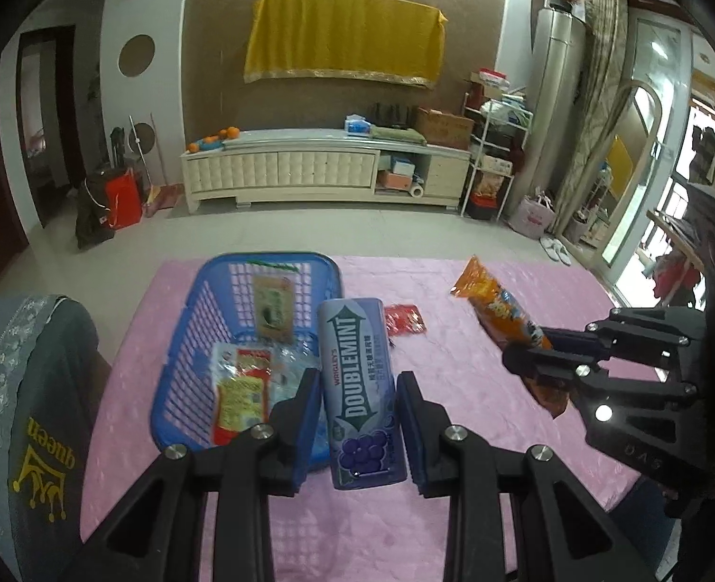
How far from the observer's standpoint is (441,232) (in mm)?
1611

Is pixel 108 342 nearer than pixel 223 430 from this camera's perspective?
No

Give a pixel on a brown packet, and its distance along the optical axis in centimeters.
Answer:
(272,305), 37.6 centimeters

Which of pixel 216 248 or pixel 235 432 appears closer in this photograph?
pixel 235 432

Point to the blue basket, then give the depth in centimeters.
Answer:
(182, 362), 24.8 centimeters

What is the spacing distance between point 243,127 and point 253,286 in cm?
170.0

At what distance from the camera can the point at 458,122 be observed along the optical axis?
147.0 centimetres

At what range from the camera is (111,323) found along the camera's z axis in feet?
2.865

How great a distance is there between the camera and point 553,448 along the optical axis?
30.5 cm

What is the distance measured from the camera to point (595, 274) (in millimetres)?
1538

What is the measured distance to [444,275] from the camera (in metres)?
0.579

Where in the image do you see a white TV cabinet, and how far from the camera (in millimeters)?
(324,172), 1539 millimeters

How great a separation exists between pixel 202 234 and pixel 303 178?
2.085 ft

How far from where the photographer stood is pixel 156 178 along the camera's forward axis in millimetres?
1563

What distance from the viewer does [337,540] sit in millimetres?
220

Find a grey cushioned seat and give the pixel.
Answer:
[25,410]

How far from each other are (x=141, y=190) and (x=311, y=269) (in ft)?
6.156

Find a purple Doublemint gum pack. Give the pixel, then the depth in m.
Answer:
(361, 391), 0.099 m

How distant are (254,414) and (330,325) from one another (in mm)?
266

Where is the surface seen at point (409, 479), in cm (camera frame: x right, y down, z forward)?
(5.9, 21.4, 27.9)

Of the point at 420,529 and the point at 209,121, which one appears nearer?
the point at 420,529

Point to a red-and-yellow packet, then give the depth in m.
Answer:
[241,391], 0.321 m

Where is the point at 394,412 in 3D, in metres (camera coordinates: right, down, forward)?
(0.013, 0.043, 0.097)
